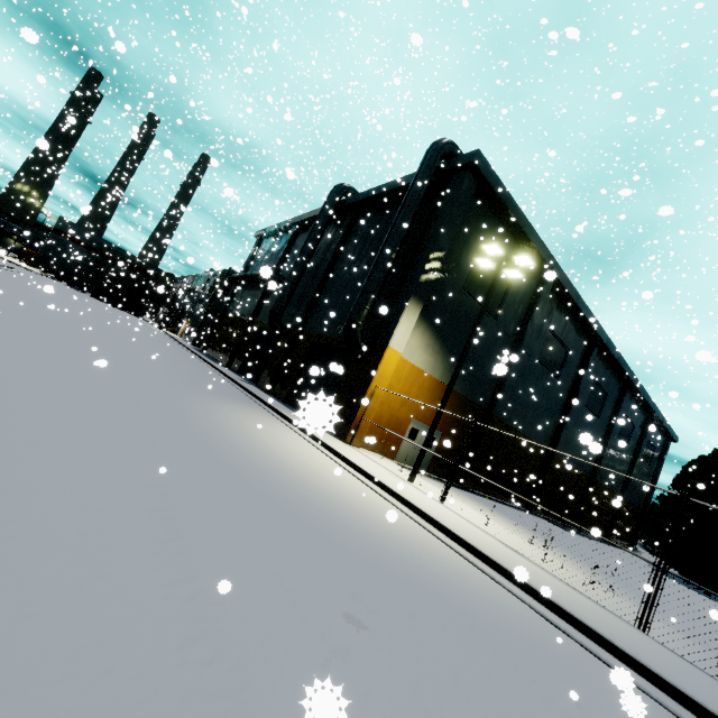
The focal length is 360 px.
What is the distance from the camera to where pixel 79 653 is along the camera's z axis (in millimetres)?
2145

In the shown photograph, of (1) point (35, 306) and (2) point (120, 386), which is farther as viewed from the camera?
(1) point (35, 306)

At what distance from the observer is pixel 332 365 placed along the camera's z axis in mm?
6301

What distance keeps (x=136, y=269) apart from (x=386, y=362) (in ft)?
238

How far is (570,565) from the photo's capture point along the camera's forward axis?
12477 millimetres

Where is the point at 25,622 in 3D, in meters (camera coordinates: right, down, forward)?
(-2.03, 1.60, 2.18)

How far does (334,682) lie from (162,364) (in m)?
16.9

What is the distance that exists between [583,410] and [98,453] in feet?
117

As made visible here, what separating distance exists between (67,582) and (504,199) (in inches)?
868

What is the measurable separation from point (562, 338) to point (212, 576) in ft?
97.5

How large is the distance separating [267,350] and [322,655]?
27.3 m

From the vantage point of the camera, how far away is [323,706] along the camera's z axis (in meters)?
1.12

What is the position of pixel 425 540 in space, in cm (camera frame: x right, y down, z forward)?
(147, 400, 792)

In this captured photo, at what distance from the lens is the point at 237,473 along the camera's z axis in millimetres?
6566

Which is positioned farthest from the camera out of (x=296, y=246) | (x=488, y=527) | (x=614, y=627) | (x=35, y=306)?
(x=296, y=246)

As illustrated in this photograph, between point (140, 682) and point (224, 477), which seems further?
point (224, 477)

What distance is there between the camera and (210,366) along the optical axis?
27750mm

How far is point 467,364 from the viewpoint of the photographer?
21.4 meters

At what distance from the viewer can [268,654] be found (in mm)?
2793

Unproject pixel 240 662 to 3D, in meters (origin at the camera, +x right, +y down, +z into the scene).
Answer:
(-0.86, 2.20, 2.61)

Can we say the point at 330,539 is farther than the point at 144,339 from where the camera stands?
No

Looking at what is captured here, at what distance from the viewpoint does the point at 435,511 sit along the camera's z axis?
10.3 m

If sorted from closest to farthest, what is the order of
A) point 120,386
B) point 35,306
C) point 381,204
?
point 120,386 < point 35,306 < point 381,204
